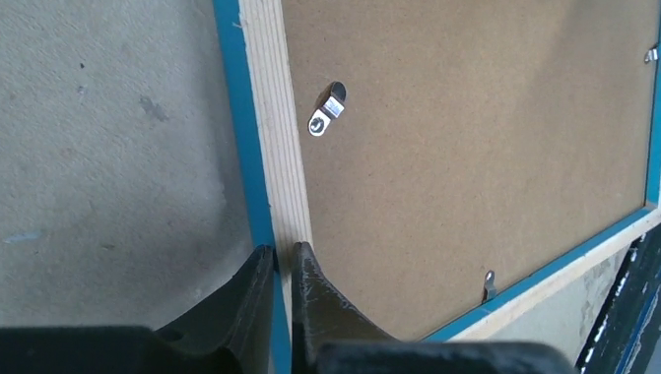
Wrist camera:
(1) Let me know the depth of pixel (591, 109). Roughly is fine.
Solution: 28 centimeters
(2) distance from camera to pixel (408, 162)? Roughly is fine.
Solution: 19 centimeters
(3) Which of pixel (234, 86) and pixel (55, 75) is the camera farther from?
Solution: Pixel (234, 86)
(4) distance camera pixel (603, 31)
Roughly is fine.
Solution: 27 centimeters
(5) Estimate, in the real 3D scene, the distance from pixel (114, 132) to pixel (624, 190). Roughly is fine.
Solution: 35 centimeters
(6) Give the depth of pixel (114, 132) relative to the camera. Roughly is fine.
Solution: 13 centimeters
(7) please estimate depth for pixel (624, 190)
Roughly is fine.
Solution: 32 centimeters
